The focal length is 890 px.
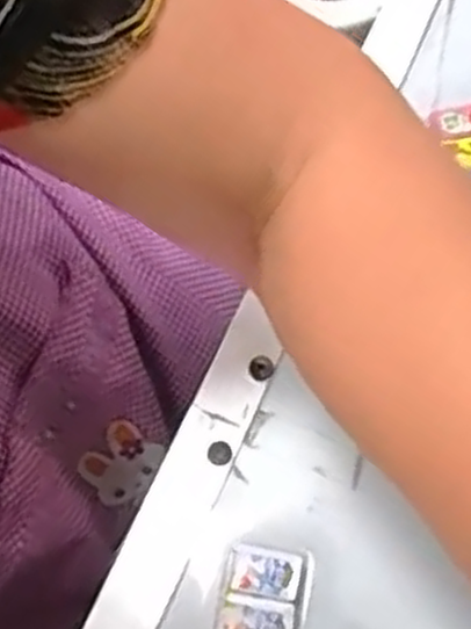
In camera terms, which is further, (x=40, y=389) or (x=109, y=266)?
(x=109, y=266)

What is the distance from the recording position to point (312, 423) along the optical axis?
1.182ft

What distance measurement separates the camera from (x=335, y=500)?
347 millimetres

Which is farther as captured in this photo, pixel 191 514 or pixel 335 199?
pixel 191 514

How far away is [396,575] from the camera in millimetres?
334

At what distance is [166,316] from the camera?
445 mm

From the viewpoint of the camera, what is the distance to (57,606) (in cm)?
40.4

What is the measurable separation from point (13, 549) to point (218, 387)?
107mm

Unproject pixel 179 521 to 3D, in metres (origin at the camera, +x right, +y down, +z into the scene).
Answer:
(-0.022, 0.079, 0.344)

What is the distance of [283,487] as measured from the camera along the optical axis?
349 mm

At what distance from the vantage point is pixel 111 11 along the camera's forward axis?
0.216m

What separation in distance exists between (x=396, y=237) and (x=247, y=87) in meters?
0.057

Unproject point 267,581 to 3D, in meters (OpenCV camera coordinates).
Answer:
(0.011, 0.096, 0.325)

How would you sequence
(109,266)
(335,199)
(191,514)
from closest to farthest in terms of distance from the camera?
1. (335,199)
2. (191,514)
3. (109,266)

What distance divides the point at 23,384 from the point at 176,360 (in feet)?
0.295

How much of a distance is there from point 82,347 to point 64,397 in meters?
0.025

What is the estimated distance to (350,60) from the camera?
0.863 feet

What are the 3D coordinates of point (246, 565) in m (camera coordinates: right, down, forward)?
(0.004, 0.091, 0.326)

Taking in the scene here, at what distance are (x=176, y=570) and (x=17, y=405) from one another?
0.099 meters

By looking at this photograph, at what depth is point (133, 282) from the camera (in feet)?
1.441

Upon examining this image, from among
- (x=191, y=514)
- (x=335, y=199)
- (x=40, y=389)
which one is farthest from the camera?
(x=40, y=389)
